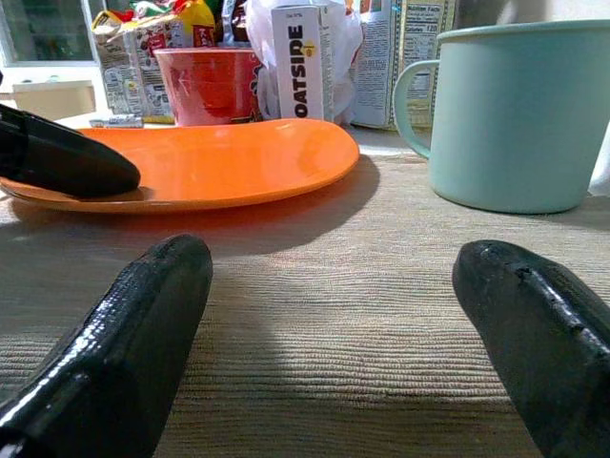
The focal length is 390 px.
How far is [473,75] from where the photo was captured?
17.1cm

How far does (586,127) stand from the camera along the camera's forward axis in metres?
0.17

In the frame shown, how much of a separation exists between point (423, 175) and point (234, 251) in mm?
147

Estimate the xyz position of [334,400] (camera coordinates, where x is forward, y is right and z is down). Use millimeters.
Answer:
(86, 6, 39)

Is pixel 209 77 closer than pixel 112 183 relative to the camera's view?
No

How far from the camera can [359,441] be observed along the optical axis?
0.281 feet

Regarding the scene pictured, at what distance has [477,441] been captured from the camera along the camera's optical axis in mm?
83

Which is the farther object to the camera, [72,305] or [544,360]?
[72,305]

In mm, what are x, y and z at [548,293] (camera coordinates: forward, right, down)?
(69, 44, 13)

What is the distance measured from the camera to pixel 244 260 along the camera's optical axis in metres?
0.14

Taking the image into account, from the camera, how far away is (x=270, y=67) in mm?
373

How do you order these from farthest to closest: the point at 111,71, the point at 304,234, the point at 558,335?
the point at 111,71 > the point at 304,234 > the point at 558,335

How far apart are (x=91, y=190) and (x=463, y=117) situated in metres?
0.18

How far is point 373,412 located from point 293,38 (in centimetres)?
33.4

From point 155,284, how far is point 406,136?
0.21 meters

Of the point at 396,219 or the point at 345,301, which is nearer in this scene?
the point at 345,301

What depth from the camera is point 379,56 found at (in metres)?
0.37

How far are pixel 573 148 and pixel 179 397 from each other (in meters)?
0.18

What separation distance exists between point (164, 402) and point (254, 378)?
0.02 metres

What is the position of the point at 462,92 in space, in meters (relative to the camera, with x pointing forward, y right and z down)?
(0.178, 0.073, -0.061)

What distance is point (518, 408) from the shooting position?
0.252 feet

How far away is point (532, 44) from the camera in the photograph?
0.15m

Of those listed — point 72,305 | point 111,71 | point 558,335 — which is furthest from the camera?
point 111,71
